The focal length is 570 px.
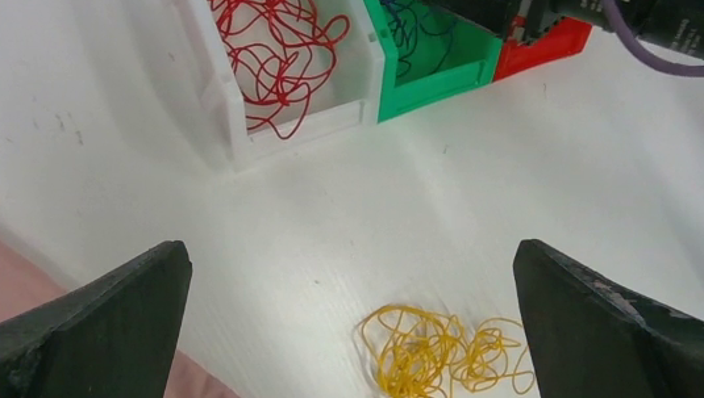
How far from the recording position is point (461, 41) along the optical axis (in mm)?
509

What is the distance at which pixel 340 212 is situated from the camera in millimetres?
465

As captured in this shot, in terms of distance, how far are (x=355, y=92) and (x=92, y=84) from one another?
0.192 metres

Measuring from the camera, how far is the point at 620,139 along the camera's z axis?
59.5 cm

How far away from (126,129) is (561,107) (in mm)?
408

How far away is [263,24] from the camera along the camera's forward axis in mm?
452

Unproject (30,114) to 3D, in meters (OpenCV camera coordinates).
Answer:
(-0.220, -0.058, 0.387)

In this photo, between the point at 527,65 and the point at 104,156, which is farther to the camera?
the point at 527,65

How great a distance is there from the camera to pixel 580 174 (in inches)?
22.37

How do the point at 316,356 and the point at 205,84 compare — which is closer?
the point at 205,84

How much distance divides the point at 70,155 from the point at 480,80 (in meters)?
0.331

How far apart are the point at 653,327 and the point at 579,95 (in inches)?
21.39

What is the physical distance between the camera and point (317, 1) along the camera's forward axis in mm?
442

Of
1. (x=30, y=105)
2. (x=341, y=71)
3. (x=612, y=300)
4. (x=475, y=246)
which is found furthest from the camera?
(x=475, y=246)

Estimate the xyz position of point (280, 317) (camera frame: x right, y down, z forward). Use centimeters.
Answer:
(-5.4, 9.0, 43.7)

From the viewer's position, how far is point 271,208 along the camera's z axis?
0.444 meters

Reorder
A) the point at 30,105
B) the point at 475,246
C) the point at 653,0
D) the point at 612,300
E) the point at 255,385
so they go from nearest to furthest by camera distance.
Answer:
the point at 612,300 < the point at 653,0 < the point at 30,105 < the point at 255,385 < the point at 475,246

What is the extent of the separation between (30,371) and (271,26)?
0.400m

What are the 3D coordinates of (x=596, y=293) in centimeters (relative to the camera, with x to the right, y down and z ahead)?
(4.4, 1.7, 10.2)

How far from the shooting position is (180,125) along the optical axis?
425 mm

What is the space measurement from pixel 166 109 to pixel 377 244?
0.647 ft

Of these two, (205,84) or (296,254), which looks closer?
(205,84)

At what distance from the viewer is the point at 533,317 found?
13.2 centimetres
